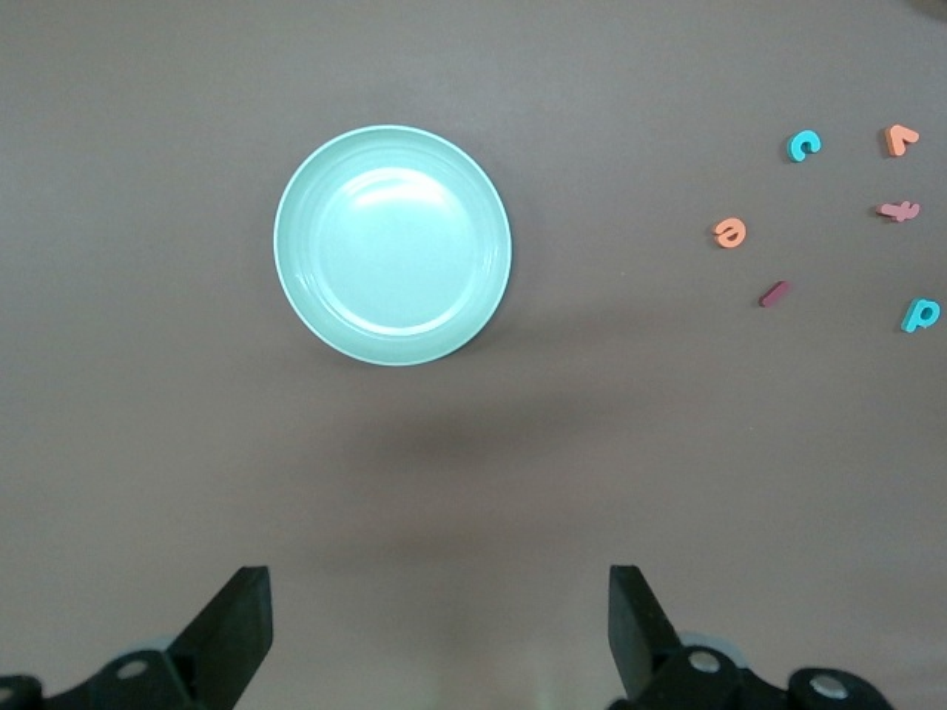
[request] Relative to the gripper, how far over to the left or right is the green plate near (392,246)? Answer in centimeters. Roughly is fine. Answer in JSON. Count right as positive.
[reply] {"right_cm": -6}
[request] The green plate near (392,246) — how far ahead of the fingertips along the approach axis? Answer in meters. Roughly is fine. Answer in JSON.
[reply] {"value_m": 0.34}
